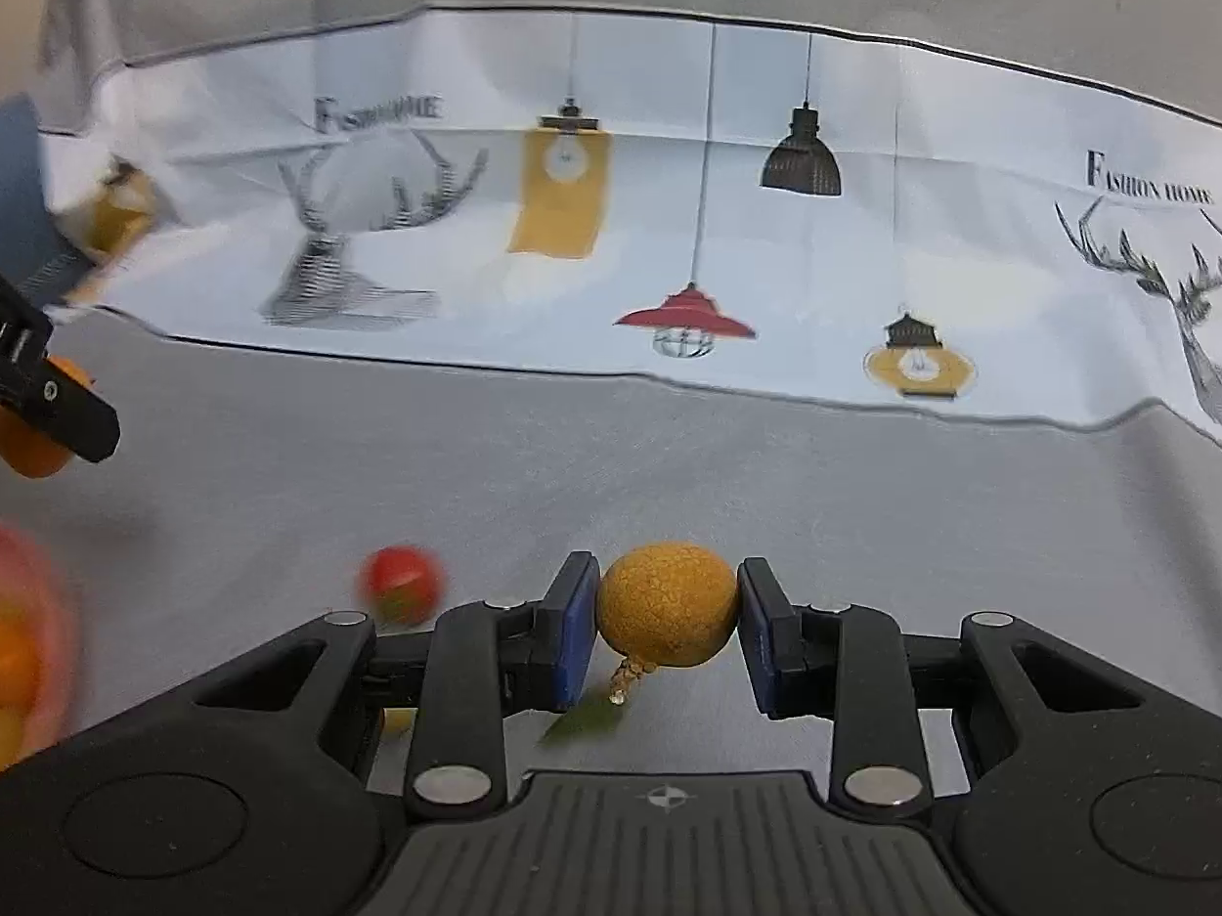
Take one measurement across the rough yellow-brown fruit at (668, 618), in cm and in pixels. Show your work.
Physical size ≈ 2.4 cm
Edges: (668, 541), (668, 666)
Apparent size = 666 - 541 = 125 px
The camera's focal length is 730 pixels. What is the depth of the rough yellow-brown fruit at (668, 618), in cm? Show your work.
Depth = focal length · physical size / apparent size = 730 · 2.4 / 125 = 14.0 cm
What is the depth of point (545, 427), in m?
0.348
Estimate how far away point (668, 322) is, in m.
0.433
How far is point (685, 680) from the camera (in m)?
0.237
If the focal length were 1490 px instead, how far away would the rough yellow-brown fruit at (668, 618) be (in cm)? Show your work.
Depth = focal length · physical size / apparent size = 1490 · 2.4 / 125 = 28.6 cm
